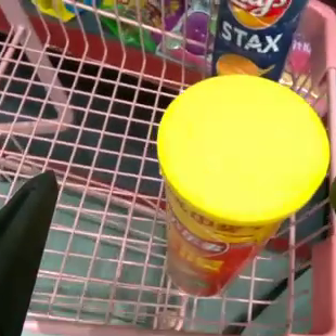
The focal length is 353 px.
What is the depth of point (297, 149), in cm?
14.5
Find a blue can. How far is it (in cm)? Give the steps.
Position in the image: (258, 31)
Edge pixels: (215, 32), (292, 40)
Size in pixels = sqrt((292 - 215)^2 + (40 - 32)^2) = 77 px
Actual size ≈ 6.2 cm
Distance from the camera = focal length * actual size / size in pixels = 353 * 6.2 / 77 = 28.4 cm
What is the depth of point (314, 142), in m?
0.15
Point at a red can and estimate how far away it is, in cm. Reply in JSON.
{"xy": [241, 162], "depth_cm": 14.2}
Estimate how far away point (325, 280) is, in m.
0.24
